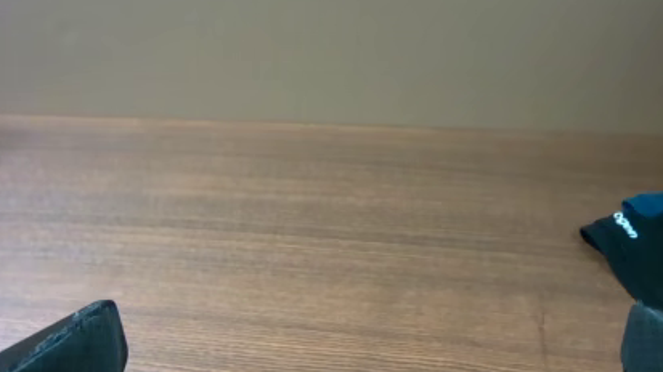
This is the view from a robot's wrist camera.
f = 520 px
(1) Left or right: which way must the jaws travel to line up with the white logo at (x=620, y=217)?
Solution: Right
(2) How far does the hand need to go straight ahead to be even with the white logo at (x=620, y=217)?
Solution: 290 mm
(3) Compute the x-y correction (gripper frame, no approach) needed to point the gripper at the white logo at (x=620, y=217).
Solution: Right by 191 mm / down by 165 mm
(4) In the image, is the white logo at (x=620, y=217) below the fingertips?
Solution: No
